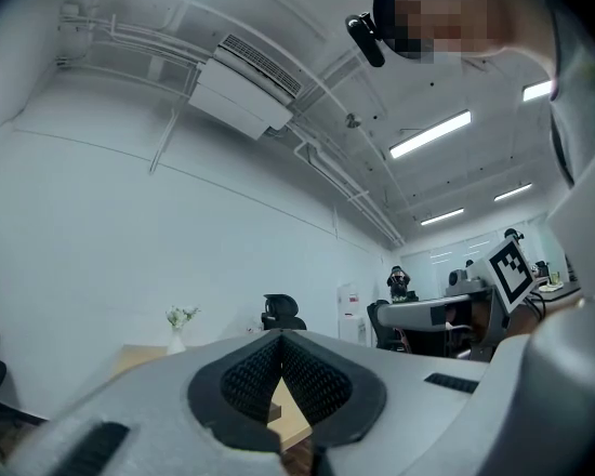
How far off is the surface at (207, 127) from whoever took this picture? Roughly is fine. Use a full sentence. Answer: The depth of the surface at (207, 127) is 152 centimetres.
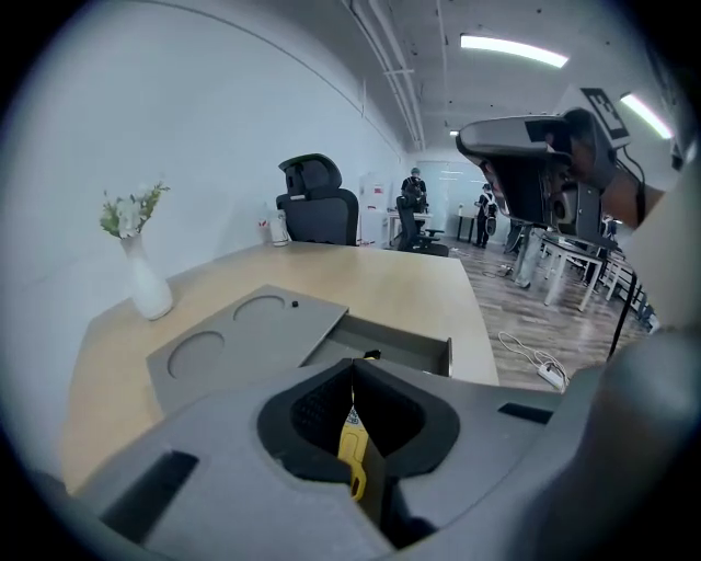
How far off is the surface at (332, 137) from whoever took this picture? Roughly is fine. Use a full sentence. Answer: The depth of the surface at (332, 137) is 125 centimetres.
